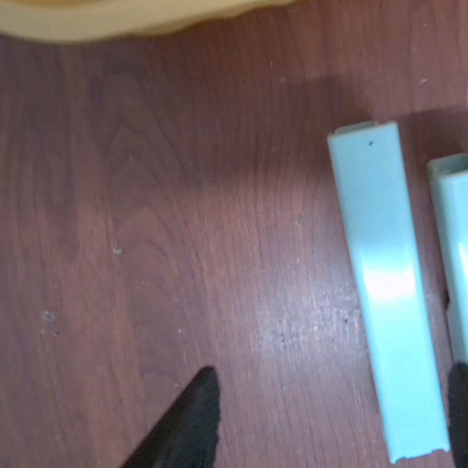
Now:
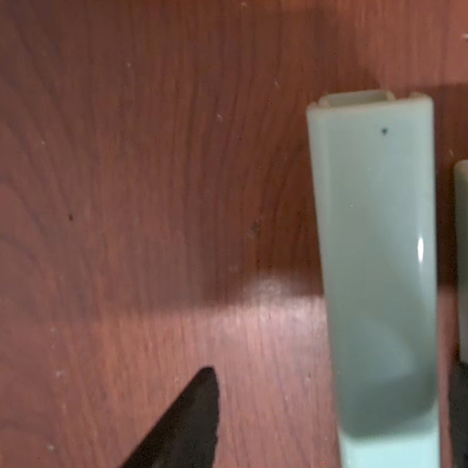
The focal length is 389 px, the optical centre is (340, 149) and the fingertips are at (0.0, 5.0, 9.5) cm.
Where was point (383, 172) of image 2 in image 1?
[373, 169]
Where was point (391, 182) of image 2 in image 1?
[379, 174]
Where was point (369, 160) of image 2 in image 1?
[365, 163]
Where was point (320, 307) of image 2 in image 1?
[348, 270]
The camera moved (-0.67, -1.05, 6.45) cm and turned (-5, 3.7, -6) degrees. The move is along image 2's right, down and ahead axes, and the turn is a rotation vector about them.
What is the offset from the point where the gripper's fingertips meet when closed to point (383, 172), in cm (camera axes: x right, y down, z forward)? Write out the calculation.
Same point in image 1: (373, 169)
Lens distortion: small
Without the rotation = (373, 169) rotated by (5, -3.7, 6) degrees = (347, 137)
Shift in x = 347 - 383 = -36 px
Pixels from centre = 347 - 340 = 7 px
Depth = (focal length · move right - pixels from centre · move ahead) / shift = (389 · (-0.67) - 7 · 6.45) / (-36) = (-260.63 - 45.15) / (-36) = -305.78 / (-36) = 8.5 cm
Right of the camera = (x - centre x) · depth / focal length = (383 - 340) · 8.5 / 389 = 0.9 cm
Down from the camera = (y - centre y) · depth / focal length = (172 - 149) · 8.5 / 389 = 0.5 cm
From the fingertips = (right, down, depth) - fingertips = (0.9, 0.5, 8.5) - (0.0, 5.0, 9.5) = (0.9, -4.5, -1.0) cm
Between the fingers? no
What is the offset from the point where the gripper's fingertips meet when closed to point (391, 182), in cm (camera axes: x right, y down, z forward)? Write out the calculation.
Same point in image 1: (379, 174)
Lens distortion: small
Without the rotation = (379, 174) rotated by (5, -3.7, 6) degrees = (353, 143)
Shift in y = 143 - 182 = -39 px
Pixels from centre = 143 - 149 = -6 px
Depth = (focal length · move down - pixels from centre · move ahead) / shift = (389 · (-1.05) - (-6) · 6.45) / (-39) = (-408.45 - (-38.7)) / (-39) = -369.75 / (-39) = 9.5 cm
Right of the camera = (x - centre x) · depth / focal length = (391 - 340) · 9.5 / 389 = 1.2 cm
Down from the camera = (y - centre y) · depth / focal length = (182 - 149) · 9.5 / 389 = 0.8 cm
From the fingertips = (right, down, depth) - fingertips = (1.2, 0.8, 9.5) - (0.0, 5.0, 9.5) = (1.2, -4.2, 0.0) cm
Between the fingers? no
